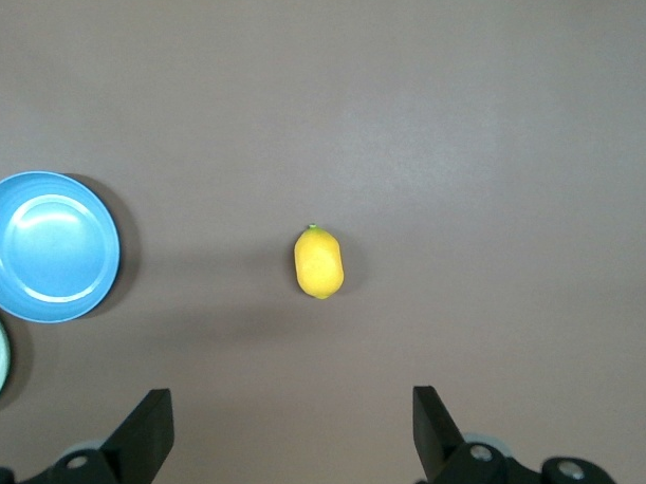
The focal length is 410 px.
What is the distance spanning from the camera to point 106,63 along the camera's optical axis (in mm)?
519

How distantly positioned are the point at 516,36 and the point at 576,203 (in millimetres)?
224

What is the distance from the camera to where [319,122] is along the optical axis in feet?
1.710

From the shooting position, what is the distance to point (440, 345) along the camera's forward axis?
0.545 meters

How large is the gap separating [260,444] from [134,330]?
234 mm

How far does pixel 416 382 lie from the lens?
0.551m

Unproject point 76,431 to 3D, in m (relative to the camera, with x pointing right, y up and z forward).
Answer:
(-0.346, -0.267, 0.566)

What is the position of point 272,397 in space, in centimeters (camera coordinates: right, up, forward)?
(-6.9, -21.3, 55.6)

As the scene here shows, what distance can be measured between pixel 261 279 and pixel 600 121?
47.7 centimetres

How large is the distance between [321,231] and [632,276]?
16.21 inches

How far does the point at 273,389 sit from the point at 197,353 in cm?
11.4

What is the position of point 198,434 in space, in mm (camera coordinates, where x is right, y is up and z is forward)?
(-173, -268, 563)

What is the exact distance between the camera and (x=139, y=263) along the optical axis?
1.779 feet

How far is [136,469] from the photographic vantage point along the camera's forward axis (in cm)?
11.8

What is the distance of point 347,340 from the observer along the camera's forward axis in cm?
54.7

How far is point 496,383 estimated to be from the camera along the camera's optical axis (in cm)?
54.9

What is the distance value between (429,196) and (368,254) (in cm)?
10.9

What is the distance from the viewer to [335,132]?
1.713ft
